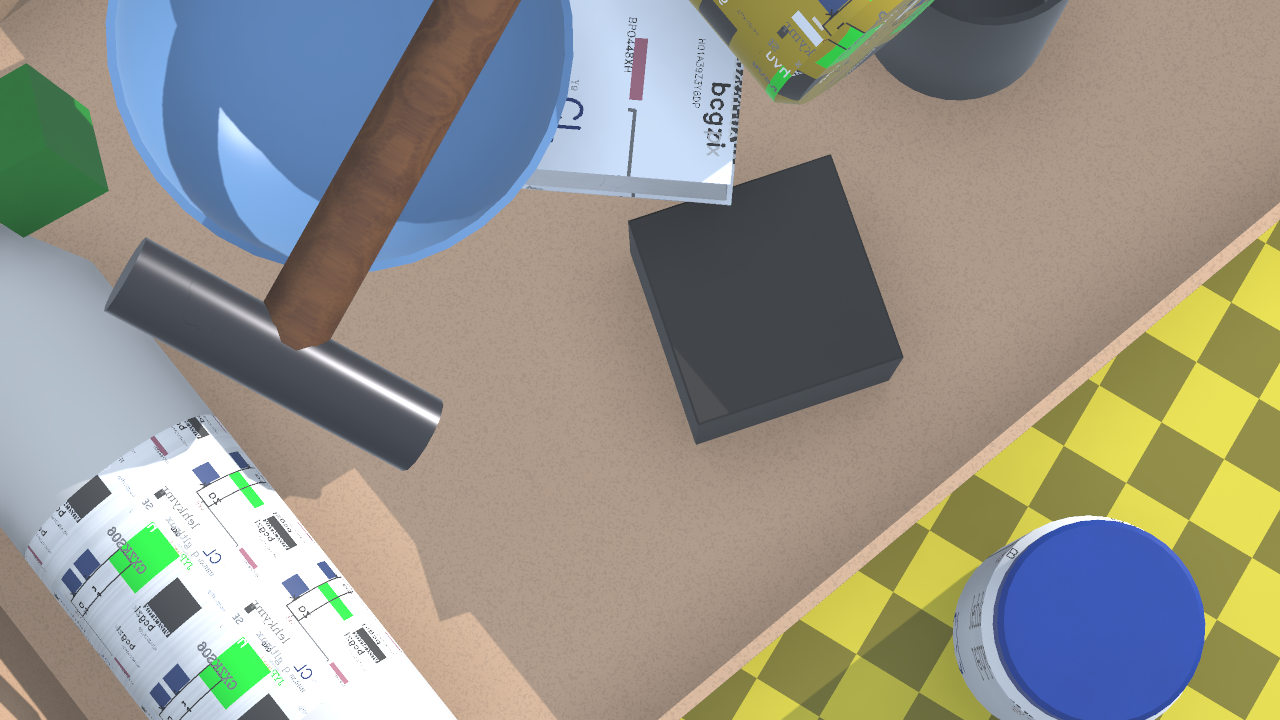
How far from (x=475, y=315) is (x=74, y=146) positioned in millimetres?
172

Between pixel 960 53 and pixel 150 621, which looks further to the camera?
pixel 960 53

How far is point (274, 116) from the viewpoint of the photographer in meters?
0.828

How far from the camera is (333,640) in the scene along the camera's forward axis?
0.822 m

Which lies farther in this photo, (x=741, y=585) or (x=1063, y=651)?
(x=741, y=585)

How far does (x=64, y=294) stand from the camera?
0.845 m

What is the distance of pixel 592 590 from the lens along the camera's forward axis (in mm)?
900

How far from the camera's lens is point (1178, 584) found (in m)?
0.795

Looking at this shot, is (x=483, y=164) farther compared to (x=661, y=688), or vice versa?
(x=661, y=688)

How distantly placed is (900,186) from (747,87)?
7.4cm

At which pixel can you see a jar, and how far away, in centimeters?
[1080,624], 79.3 centimeters

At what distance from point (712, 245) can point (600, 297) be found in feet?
0.243

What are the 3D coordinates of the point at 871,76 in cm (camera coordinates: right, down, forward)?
(9.5, -11.6, 93.3)

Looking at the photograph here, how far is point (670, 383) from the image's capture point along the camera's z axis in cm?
91.3

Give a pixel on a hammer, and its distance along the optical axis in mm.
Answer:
(330, 259), 731 mm

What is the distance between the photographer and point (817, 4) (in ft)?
2.483

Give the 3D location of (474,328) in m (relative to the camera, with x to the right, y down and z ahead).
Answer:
(-0.067, -0.013, 0.918)

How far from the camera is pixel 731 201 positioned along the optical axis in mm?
864
